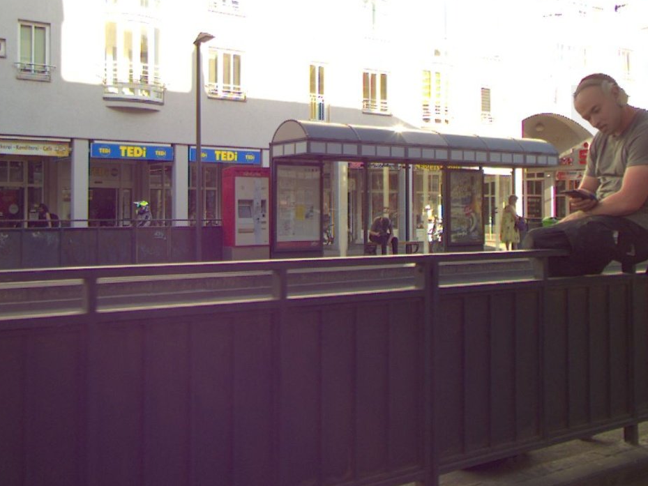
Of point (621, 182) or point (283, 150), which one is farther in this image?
point (283, 150)

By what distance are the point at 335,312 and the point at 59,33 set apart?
44.4 feet

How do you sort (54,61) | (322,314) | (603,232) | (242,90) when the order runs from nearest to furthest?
1. (603,232)
2. (322,314)
3. (54,61)
4. (242,90)

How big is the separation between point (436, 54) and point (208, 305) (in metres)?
20.3

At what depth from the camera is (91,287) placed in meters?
10.3

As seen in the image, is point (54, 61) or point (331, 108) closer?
point (54, 61)

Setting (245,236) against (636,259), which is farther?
(245,236)

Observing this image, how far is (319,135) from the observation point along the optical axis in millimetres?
13708

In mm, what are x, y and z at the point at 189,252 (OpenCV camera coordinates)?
(-2716, 178, 13636)

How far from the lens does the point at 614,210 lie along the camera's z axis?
3.47 meters

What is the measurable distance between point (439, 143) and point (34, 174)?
14.7 metres

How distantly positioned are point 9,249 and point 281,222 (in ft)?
18.7

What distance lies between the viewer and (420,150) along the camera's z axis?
15.4m

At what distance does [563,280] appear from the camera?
3.37 metres

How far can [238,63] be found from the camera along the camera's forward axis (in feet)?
73.9

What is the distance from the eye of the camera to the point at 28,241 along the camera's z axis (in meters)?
11.6

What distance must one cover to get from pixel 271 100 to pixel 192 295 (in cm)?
1337

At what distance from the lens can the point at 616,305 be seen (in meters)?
3.71

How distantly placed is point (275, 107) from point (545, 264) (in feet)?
68.0

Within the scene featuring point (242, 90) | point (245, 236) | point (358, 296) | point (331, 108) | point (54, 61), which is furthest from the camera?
point (331, 108)

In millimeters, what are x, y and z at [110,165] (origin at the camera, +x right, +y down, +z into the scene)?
(-7456, -2579, 23190)

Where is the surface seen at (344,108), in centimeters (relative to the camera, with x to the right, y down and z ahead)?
(74, -476, 2537)

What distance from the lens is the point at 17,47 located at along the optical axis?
18.1 m
